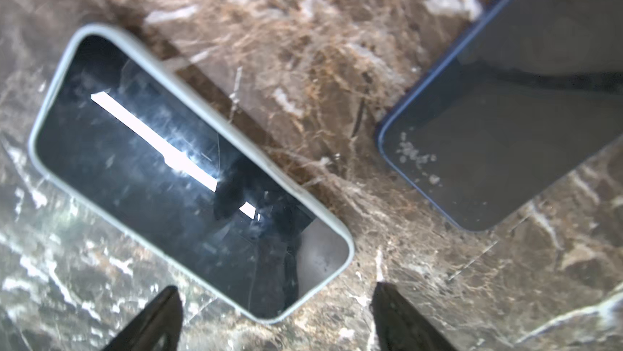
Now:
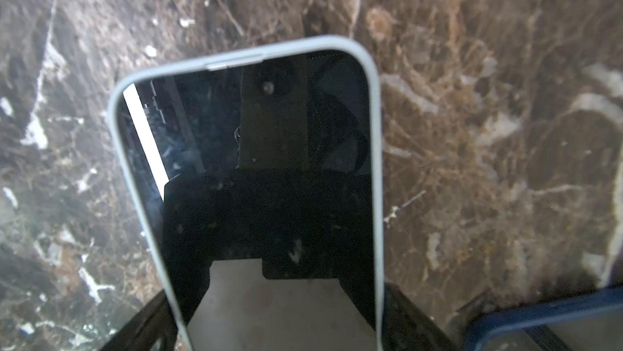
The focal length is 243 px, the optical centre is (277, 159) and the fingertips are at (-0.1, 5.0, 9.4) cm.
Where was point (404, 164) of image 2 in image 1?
[209, 61]
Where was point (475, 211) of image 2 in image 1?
[289, 51]
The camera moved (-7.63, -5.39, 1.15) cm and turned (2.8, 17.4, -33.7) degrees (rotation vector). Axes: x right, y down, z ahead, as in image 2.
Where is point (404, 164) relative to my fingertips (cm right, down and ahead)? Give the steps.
Same point in image 1: (209, 61)
Lens distortion: small
Corrected for the turn = (209, 61) rotated by (-2.8, -17.4, 33.7) degrees = (199, 21)
Parallax in x = 199 - 404 = -205 px
Pixels from centre = 199 - 277 = -78 px
Depth = (focal length × move right - pixels from centre × move ahead) / parallax = (243 × (-7.63) - (-78) × 1.15) / (-205) = (-1854.09 - (-89.7)) / (-205) = -1764.39 / (-205) = 8.6 cm
Right of the camera = (x - centre x) × depth / focal length = (404 - 277) × 8.6 / 243 = 4.5 cm
Down from the camera = (y - centre y) × depth / focal length = (164 - 159) × 8.6 / 243 = 0.2 cm
From the fingertips = (right, down, depth) - fingertips = (4.5, 0.2, 8.6) - (-0.1, 5.0, 9.4) = (4.6, -4.8, -0.8) cm
Would closing now pinch that exact spot? no
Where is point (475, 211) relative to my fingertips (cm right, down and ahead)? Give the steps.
Same point in image 1: (289, 51)
Lens distortion: small
Corrected for the turn = (289, 51) rotated by (-2.8, -17.4, 33.7) degrees = (273, 68)
Parallax in x = 273 - 475 = -202 px
Pixels from centre = 273 - 277 = -4 px
Depth = (focal length × move right - pixels from centre × move ahead) / parallax = (243 × (-7.63) - (-4) × 1.15) / (-202) = (-1854.09 - (-4.6)) / (-202) = -1849.49 / (-202) = 9.2 cm
Right of the camera ≈ 7.5 cm
Down from the camera ≈ 1.8 cm
From the fingertips = (right, down, depth) - fingertips = (7.5, 1.8, 9.2) - (-0.1, 5.0, 9.4) = (7.6, -3.2, -0.2) cm
Would closing now pinch that exact spot? no
